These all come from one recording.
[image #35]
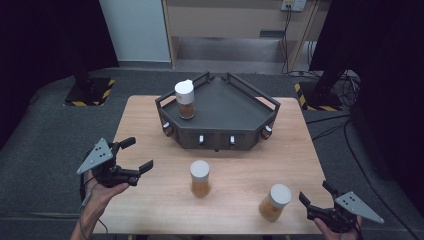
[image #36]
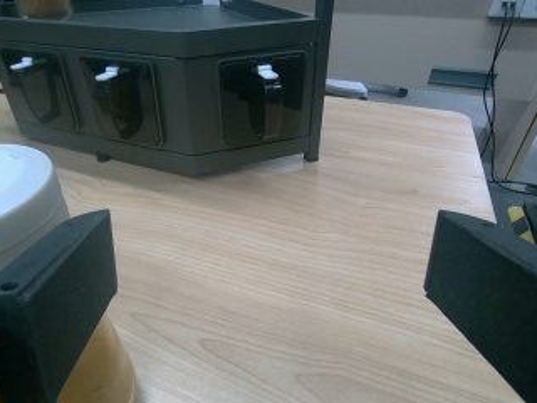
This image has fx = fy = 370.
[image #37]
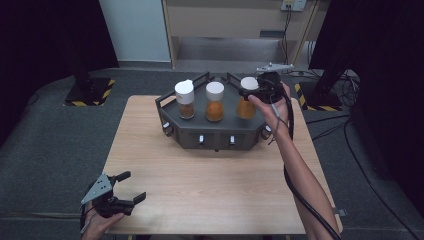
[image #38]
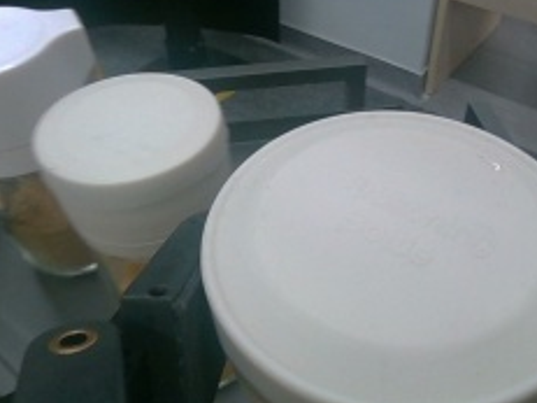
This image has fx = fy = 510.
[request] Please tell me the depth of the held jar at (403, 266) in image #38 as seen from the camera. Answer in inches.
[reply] about 2.8 in
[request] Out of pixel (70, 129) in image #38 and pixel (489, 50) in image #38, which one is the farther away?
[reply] pixel (489, 50) in image #38
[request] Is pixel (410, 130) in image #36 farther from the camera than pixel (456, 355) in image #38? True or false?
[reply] true
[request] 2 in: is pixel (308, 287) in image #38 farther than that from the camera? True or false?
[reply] true
